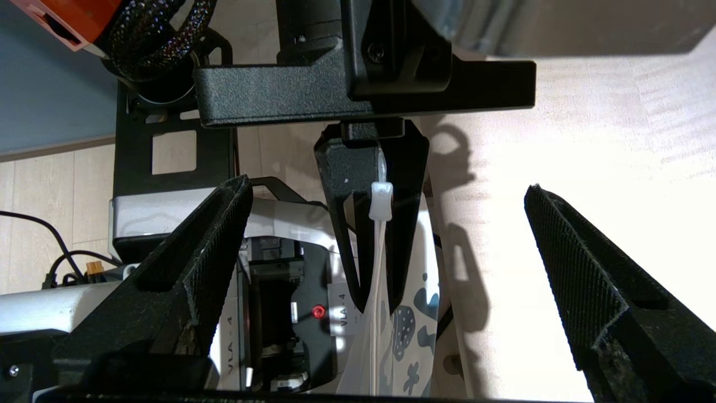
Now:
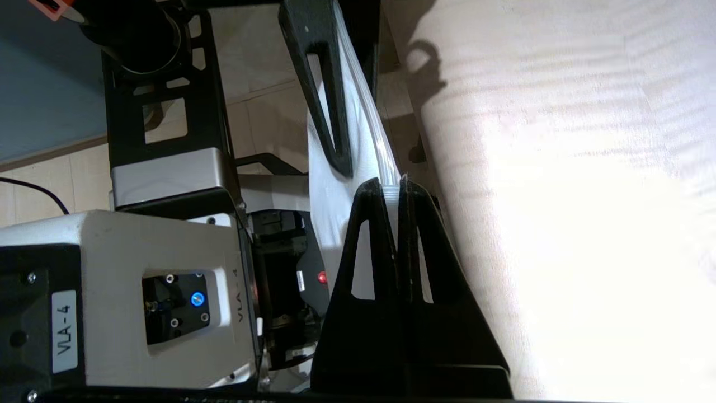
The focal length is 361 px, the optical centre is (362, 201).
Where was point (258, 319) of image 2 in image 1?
[248, 369]
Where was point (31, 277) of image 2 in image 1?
[13, 370]
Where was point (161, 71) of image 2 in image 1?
[176, 103]
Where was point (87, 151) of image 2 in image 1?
[92, 149]
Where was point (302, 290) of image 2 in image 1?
[294, 322]
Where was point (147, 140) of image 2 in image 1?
[154, 170]
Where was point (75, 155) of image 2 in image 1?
[79, 153]
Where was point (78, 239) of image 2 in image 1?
[69, 326]
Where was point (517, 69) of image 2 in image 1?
[547, 177]
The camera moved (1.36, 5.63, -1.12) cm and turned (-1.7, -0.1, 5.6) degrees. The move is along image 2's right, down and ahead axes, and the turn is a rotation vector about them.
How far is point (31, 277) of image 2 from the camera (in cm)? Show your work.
Match in image 1: (13, 370)
Lens distortion: small
Without the rotation = (13, 370) rotated by (1.7, 0.1, -5.6) degrees = (37, 389)
Disparity in y = 389 - 277 = 112 px
Pixels from centre = 389 - 201 = 188 px
Depth = (focal length * move down - pixels from centre * move ahead) / disparity = (361 * 5.63 - 188 * (-1.12)) / 112 = (2032.43 - (-210.56)) / 112 = 2242.99 / 112 = 20.0 cm
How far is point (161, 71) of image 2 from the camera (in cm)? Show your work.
Match in image 1: (176, 103)
Lens distortion: small
Without the rotation = (176, 103) rotated by (1.7, 0.1, -5.6) degrees = (166, 110)
Disparity in y = 110 - 71 = 39 px
Pixels from centre = 110 - 201 = -91 px
Depth = (focal length * move down - pixels from centre * move ahead) / disparity = (361 * 5.63 - (-91) * (-1.12)) / 39 = (2032.43 - 101.92) / 39 = 1930.51 / 39 = 49.5 cm
